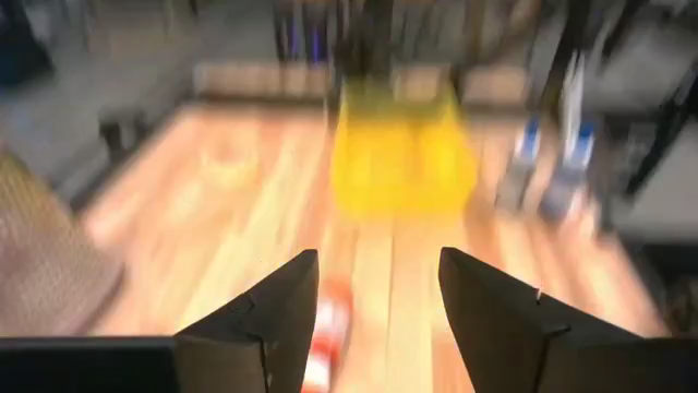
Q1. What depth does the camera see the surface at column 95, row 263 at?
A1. 0.381 meters.

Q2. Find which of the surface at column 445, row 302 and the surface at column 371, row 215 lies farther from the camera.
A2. The surface at column 371, row 215.

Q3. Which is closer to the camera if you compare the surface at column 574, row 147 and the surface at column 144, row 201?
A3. The surface at column 574, row 147.

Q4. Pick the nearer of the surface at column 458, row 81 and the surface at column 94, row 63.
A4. The surface at column 458, row 81.

